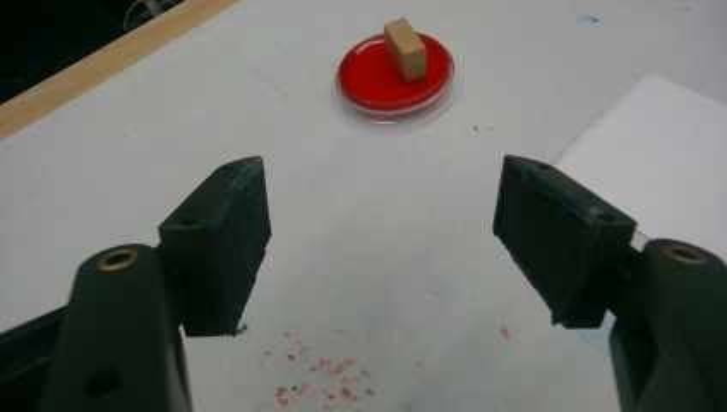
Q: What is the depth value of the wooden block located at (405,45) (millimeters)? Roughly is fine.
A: about 225 millimeters
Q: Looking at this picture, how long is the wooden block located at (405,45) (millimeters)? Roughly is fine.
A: about 40 millimeters
